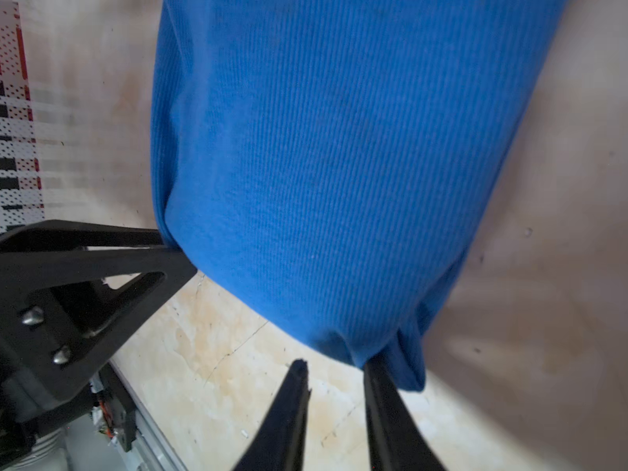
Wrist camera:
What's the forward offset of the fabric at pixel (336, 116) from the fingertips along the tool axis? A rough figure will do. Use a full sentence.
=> Ignoring sideways offset, the fabric at pixel (336, 116) is ahead of the fingertips along the gripper's axis by 1 inch.
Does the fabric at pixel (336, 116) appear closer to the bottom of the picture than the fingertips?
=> No.
